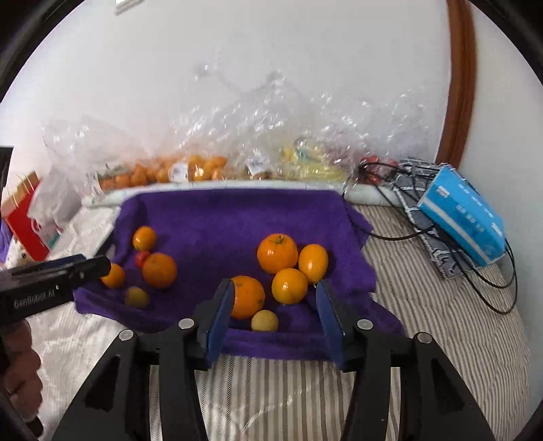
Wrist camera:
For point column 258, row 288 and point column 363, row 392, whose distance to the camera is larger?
point column 258, row 288
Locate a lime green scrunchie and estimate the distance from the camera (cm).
not in the image
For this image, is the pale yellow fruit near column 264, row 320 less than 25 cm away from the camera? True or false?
true
